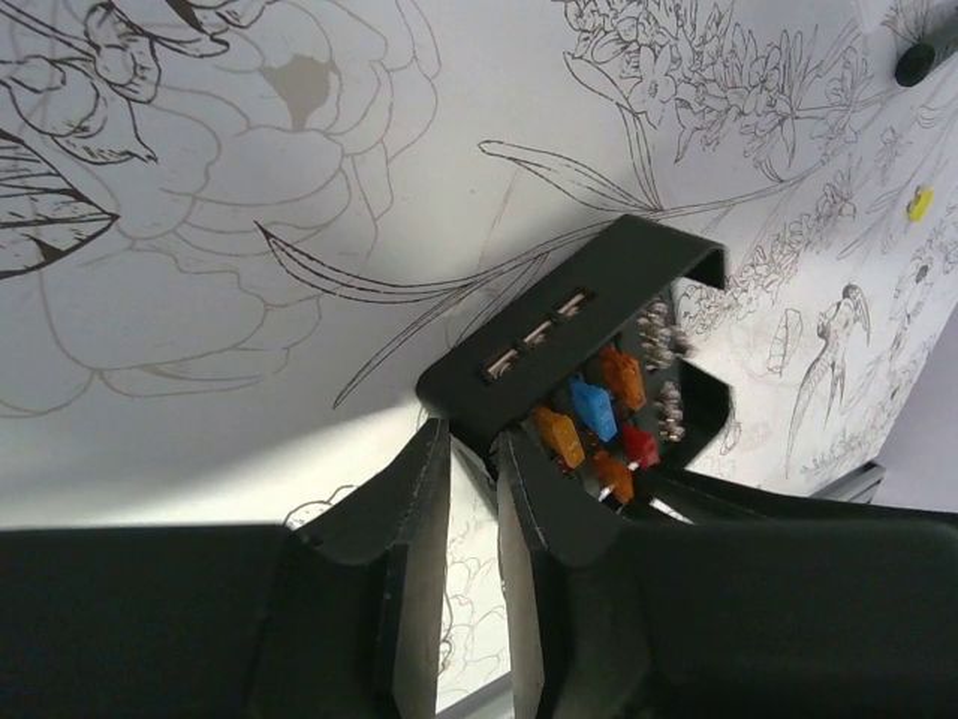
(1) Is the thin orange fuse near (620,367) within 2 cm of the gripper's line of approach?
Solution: no
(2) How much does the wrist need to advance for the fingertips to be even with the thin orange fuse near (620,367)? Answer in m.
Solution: approximately 0.019 m
